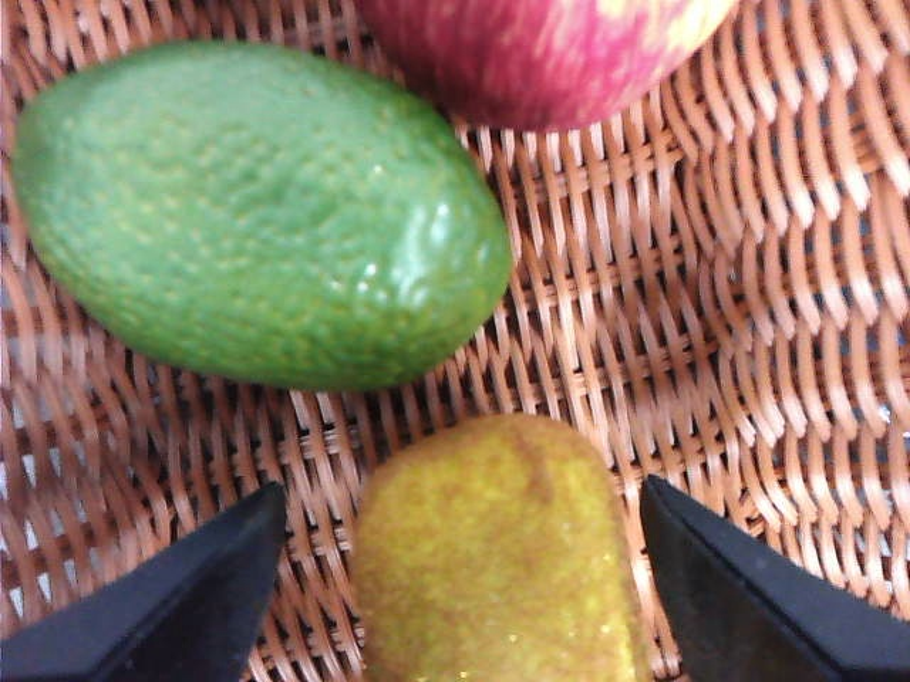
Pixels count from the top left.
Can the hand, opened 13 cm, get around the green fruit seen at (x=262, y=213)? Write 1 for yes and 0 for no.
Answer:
1
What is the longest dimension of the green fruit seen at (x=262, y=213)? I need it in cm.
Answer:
8.2
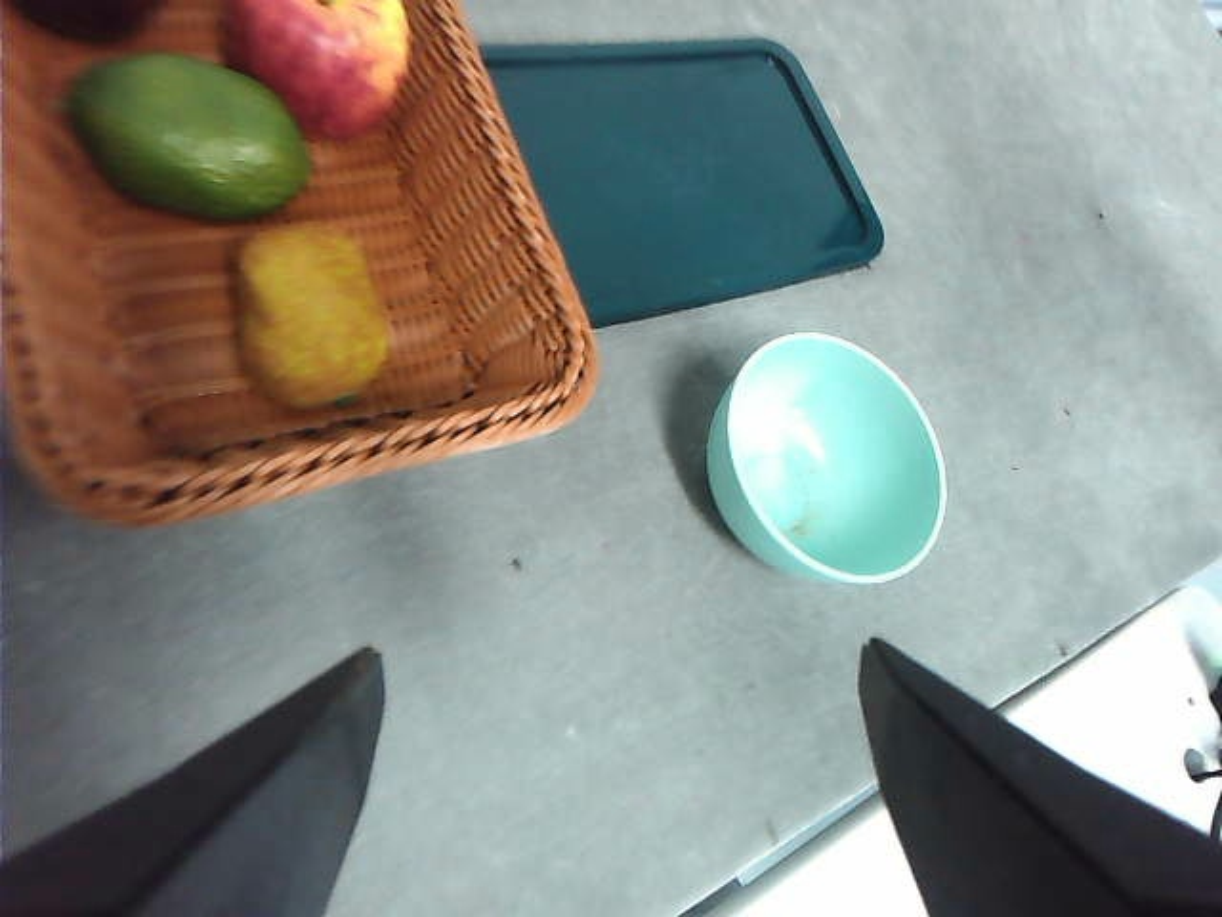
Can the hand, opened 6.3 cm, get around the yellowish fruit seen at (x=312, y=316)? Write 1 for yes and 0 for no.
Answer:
1
